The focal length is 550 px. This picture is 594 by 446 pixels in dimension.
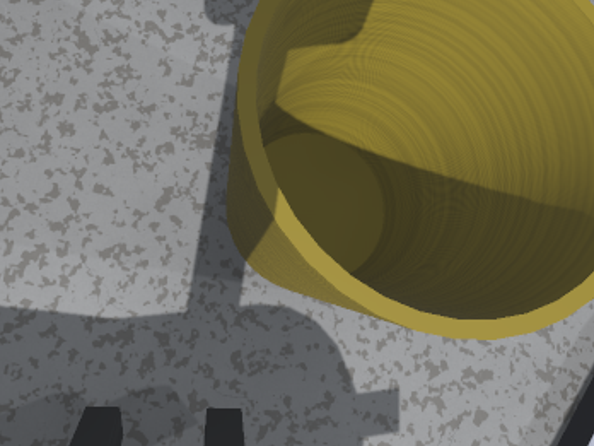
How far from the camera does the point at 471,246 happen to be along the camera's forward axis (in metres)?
0.133

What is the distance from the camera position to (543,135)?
0.123 metres

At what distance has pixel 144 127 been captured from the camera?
0.166 m

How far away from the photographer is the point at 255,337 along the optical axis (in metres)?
0.165

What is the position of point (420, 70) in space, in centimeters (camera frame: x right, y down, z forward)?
(3.0, -3.8, 13.9)

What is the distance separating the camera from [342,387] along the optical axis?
16.9 centimetres

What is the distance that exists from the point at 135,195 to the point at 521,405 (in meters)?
0.136

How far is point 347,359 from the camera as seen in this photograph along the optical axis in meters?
0.171

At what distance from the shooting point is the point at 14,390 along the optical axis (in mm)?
144

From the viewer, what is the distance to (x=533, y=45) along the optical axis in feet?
0.385

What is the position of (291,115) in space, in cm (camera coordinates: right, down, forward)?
(-0.2, -3.1, 16.0)

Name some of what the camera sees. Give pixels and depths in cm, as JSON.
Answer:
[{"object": "cup", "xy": [436, 132], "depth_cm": 15.0}]
